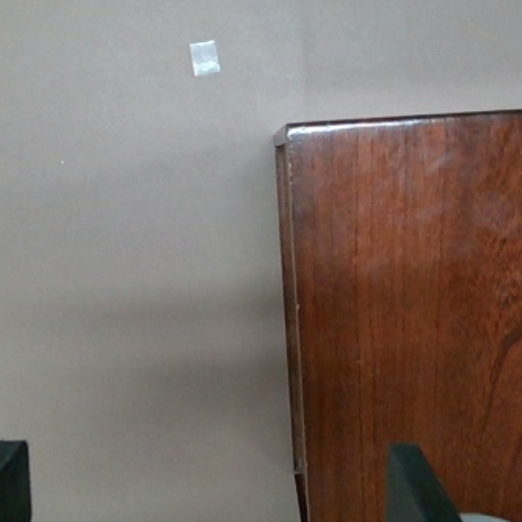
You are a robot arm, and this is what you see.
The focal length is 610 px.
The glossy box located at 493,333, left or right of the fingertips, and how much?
16.6 cm to the right
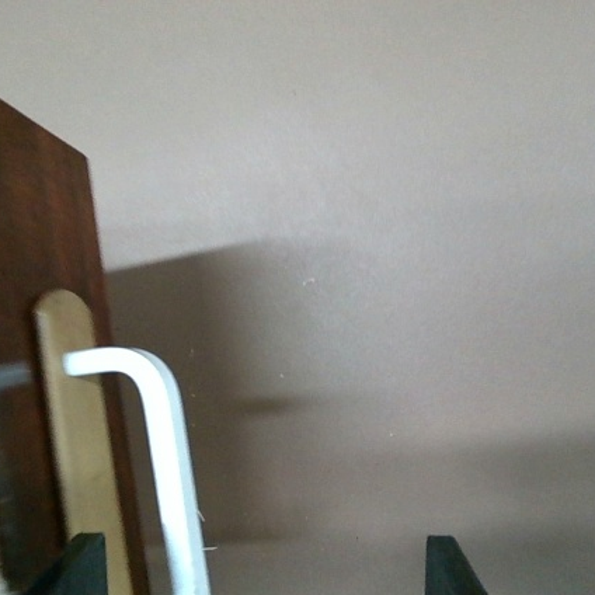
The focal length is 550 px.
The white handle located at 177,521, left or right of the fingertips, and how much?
2.5 cm to the left
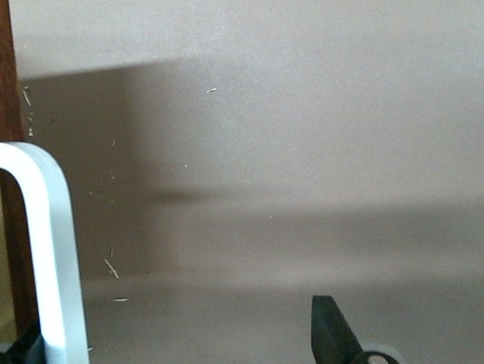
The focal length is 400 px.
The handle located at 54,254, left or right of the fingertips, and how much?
3.9 cm to the left
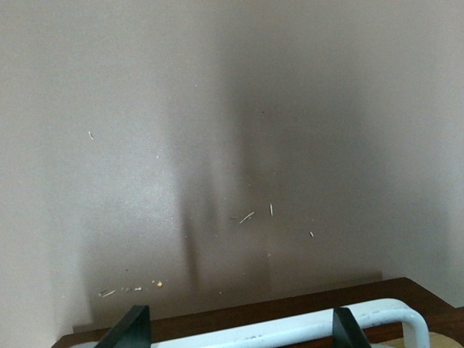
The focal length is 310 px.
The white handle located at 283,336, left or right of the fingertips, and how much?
2.2 cm to the right
